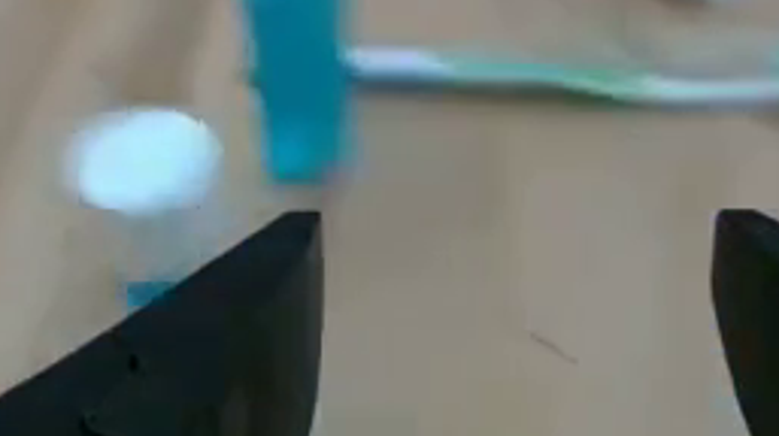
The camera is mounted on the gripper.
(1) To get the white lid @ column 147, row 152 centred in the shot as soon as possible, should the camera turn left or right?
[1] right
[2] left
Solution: [2] left
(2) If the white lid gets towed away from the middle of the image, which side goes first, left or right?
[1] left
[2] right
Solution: [1] left
